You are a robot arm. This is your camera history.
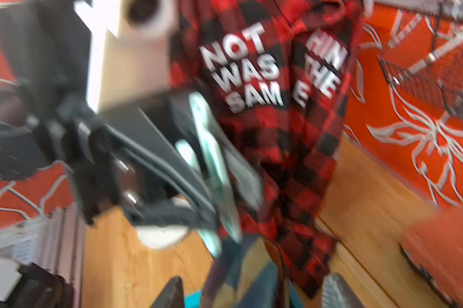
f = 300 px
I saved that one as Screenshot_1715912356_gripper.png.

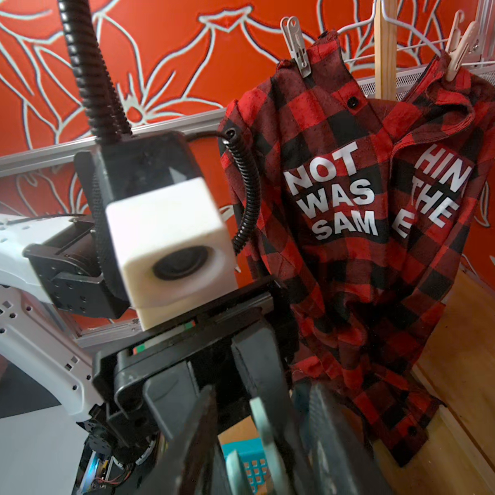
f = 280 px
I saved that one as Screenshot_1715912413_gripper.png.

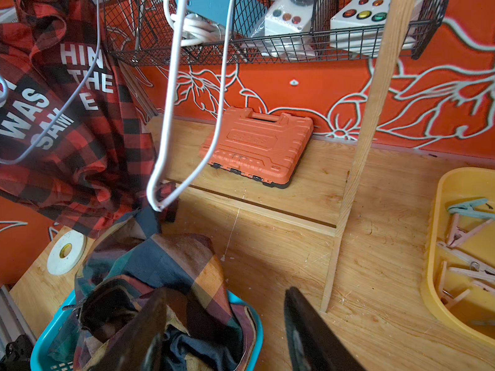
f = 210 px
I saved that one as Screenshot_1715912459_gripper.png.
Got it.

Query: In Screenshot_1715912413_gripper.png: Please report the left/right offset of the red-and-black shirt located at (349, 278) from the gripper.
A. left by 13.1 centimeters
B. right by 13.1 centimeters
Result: B
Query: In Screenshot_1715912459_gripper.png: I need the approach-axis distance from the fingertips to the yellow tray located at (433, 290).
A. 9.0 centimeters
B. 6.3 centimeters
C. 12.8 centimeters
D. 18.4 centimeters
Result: C
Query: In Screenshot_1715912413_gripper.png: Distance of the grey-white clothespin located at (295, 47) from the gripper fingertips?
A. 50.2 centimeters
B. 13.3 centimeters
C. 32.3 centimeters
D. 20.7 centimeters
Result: C
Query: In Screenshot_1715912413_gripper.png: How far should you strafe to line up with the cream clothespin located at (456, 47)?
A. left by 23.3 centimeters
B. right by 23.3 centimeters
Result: B
